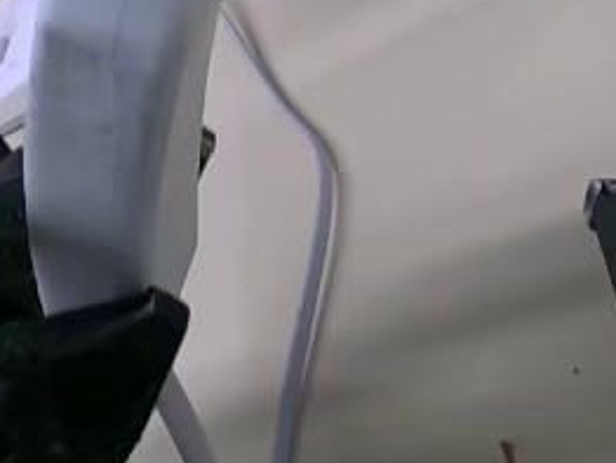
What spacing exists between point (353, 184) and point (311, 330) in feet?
0.140

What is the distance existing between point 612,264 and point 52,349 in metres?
0.062

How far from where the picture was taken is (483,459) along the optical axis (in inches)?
8.16

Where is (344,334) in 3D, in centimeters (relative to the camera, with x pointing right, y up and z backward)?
(0.9, -2.7, -25.2)

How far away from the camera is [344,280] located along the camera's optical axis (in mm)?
259

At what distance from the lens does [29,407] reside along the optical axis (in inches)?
4.13

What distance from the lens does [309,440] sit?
24.9 centimetres

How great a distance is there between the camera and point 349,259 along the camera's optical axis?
26.1cm

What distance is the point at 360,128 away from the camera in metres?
0.275

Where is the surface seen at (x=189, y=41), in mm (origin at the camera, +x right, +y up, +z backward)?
(-11, 18, -85)

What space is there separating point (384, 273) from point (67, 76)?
17.1 cm

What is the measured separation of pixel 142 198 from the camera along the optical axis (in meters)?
0.094

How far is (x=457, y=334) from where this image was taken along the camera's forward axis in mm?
224

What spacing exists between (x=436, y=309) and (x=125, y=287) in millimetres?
139

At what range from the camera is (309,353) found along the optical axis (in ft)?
0.852

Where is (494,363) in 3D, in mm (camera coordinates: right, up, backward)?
(40, -28, -213)
